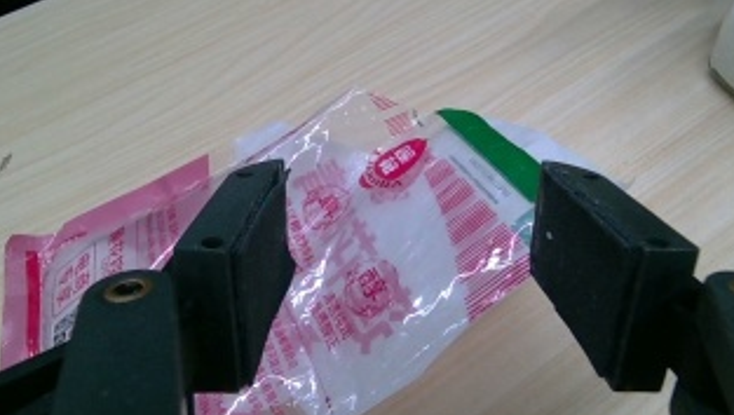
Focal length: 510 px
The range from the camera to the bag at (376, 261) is 0.171m.
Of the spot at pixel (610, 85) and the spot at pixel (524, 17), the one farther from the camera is the spot at pixel (524, 17).
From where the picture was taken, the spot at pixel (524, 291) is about 0.199m away.
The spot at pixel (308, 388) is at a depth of 0.159m.
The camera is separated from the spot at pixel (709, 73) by 0.254m.
